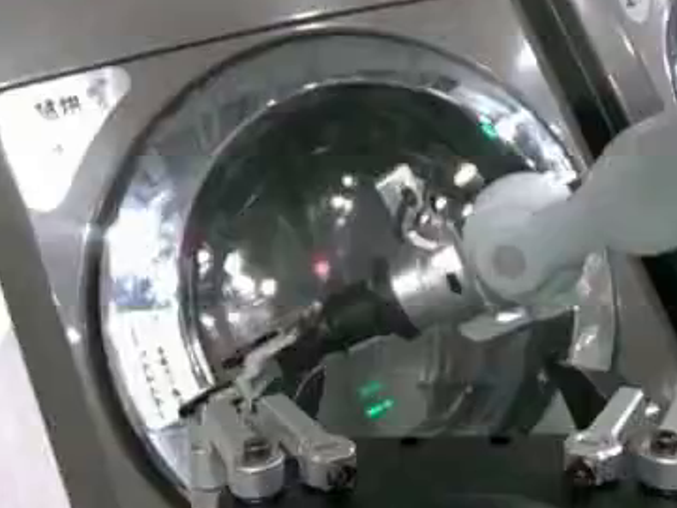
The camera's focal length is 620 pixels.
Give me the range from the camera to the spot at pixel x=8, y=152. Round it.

around 26 inches

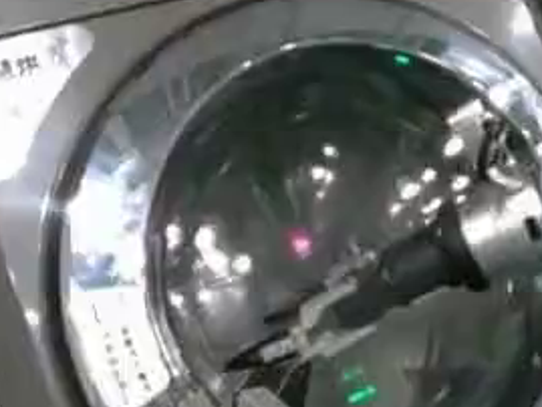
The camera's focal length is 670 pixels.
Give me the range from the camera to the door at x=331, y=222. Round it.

around 28 inches

